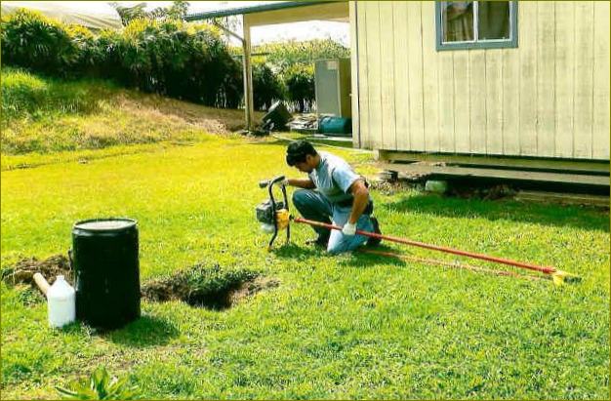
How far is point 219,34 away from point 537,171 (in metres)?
14.2

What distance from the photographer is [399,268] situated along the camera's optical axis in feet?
22.3

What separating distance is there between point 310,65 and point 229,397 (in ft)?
68.5

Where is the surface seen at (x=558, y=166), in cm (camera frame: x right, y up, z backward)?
(318, 43, -953)

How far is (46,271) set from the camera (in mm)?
6852

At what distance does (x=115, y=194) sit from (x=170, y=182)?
4.04ft

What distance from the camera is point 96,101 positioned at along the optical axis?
60.6ft

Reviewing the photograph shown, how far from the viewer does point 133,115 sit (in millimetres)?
18344

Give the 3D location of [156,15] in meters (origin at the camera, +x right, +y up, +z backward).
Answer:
(-6.03, 7.51, -30.77)

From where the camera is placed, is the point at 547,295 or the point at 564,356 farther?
the point at 547,295

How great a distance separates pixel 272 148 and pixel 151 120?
3.68 metres

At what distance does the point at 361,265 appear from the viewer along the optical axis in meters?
6.90

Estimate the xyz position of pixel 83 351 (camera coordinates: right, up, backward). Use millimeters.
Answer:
(-1478, -1007, -5059)

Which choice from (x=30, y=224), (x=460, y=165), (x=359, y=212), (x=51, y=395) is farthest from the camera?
(x=460, y=165)

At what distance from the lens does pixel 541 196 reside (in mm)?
9820

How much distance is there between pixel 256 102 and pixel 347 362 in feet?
64.5

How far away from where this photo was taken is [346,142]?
56.3ft

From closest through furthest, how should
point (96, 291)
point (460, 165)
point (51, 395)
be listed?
point (51, 395) < point (96, 291) < point (460, 165)

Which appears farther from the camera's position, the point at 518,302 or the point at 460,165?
the point at 460,165

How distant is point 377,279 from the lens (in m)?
6.47

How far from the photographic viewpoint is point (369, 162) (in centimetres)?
1340

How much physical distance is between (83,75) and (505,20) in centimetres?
1319

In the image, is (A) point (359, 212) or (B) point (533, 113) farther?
(B) point (533, 113)
